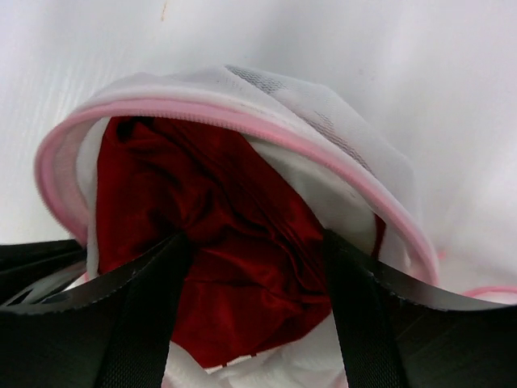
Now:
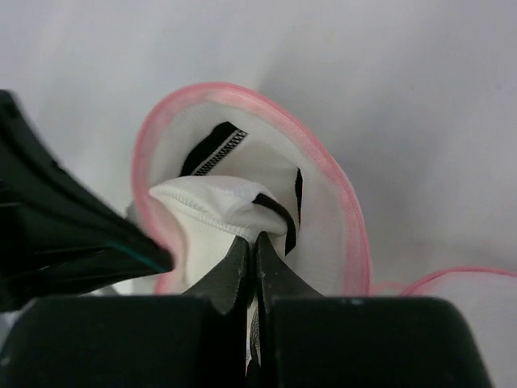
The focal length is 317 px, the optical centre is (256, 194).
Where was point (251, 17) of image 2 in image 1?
out of view
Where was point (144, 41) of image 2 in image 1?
out of view
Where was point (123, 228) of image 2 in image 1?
moved
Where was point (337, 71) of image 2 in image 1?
[182, 60]
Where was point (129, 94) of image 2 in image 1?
out of view
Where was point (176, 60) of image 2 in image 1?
out of view
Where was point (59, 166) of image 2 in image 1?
moved
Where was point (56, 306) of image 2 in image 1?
on the gripper
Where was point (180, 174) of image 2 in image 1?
out of view
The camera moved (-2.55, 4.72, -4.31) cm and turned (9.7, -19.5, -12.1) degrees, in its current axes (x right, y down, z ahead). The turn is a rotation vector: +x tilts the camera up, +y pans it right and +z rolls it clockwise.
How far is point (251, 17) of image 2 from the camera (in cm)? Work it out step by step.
Match in image 1: out of view, so can't triangulate
Estimated depth ≈ 27.4 cm
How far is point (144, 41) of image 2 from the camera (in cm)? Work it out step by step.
Match in image 1: out of view, so can't triangulate
Estimated depth ≈ 32.4 cm
